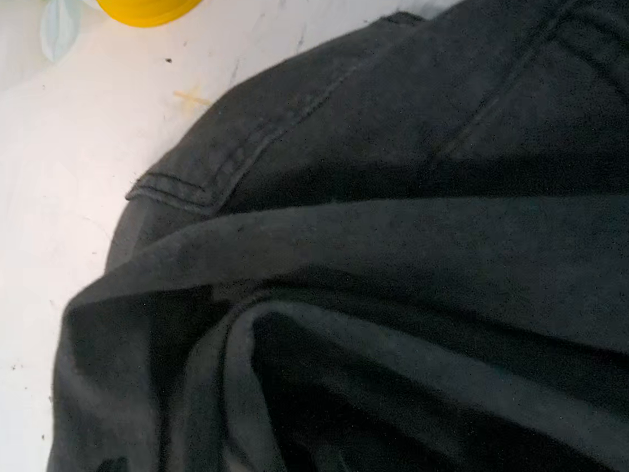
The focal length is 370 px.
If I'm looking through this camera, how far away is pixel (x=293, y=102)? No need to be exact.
6 inches
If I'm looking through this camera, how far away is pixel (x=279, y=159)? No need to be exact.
6 inches
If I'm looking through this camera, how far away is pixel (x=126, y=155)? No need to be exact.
8 inches
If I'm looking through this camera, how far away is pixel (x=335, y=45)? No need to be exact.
7 inches
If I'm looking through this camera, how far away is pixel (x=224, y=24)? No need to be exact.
8 inches
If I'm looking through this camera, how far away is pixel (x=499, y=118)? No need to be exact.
6 inches
